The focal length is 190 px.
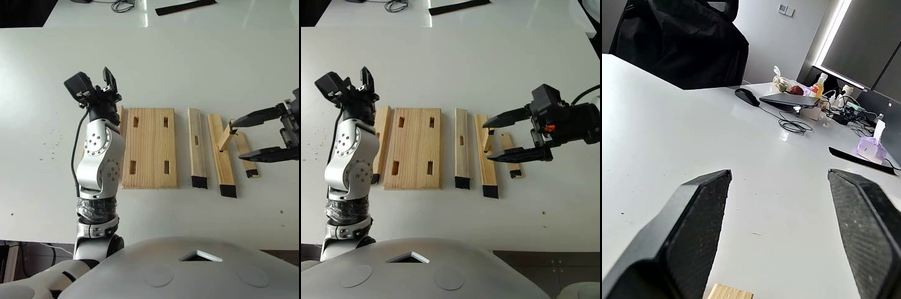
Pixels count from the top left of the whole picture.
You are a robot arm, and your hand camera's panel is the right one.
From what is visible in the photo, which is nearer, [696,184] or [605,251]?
[696,184]

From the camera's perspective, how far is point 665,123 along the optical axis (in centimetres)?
40.0

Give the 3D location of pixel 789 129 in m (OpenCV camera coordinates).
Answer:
(0.132, -0.067, 0.643)

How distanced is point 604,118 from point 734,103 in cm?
39.0

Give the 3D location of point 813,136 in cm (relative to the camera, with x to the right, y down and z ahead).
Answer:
(22.7, -4.7, 67.1)

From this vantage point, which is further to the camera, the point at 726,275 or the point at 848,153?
the point at 848,153

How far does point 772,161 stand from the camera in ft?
1.356

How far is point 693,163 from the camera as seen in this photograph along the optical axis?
32.1 cm

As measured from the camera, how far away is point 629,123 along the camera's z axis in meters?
0.361

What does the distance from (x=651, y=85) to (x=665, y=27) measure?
1.030ft

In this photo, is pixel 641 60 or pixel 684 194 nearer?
pixel 684 194

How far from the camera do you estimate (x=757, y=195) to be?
30.2 centimetres

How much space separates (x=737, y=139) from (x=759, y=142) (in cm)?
6.1

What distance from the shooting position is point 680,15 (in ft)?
2.400

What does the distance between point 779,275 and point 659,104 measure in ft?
1.382

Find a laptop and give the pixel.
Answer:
(892, 121)

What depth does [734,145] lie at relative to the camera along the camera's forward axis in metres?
0.419

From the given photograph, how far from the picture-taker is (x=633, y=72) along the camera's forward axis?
1.876 ft
